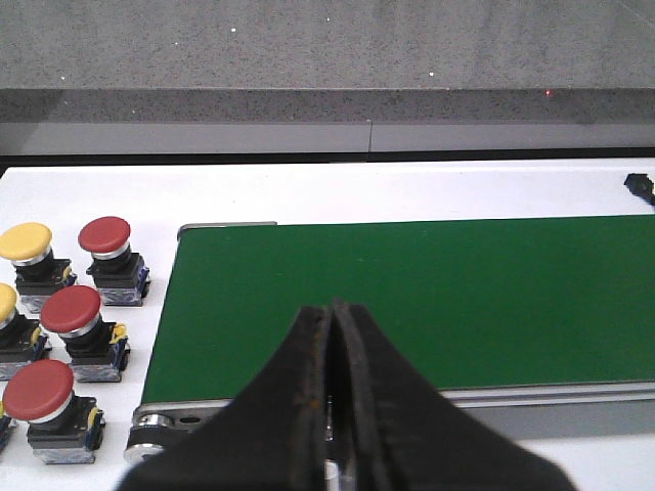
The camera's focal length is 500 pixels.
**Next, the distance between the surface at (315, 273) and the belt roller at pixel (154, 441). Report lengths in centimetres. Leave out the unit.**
15.1

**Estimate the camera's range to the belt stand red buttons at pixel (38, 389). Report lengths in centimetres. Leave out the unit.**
29.6

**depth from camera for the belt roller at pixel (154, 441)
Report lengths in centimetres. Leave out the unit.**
27.8

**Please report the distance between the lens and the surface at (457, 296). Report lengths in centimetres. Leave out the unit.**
35.6

